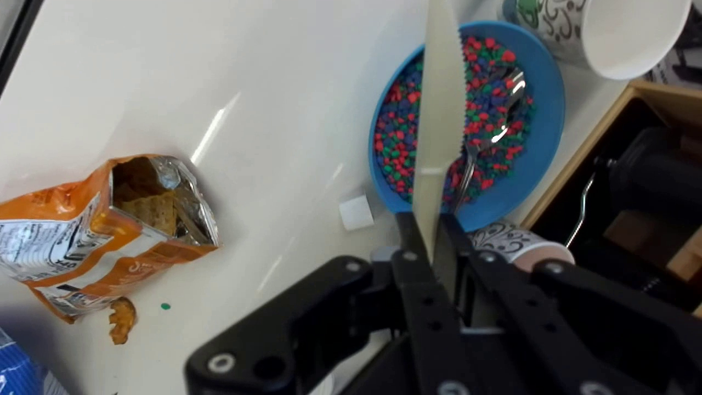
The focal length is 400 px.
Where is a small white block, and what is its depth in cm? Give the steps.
Pixel: (356, 213)
Opposite edges: (351, 199), (360, 228)
Span in pixels = sqrt((360 - 351)**2 + (228 - 199)**2) = 30 px
Physical span ~ 3.0 cm
Depth = focal length * physical span / span in pixels = 400 * 3.0 / 30 = 40.0 cm
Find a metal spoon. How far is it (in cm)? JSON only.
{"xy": [468, 172], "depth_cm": 32.5}
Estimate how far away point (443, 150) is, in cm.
16.2
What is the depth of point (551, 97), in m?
0.310
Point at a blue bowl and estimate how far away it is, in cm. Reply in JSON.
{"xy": [548, 121], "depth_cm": 32.1}
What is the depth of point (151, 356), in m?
0.399
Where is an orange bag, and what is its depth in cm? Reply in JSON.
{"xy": [103, 236], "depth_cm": 25.5}
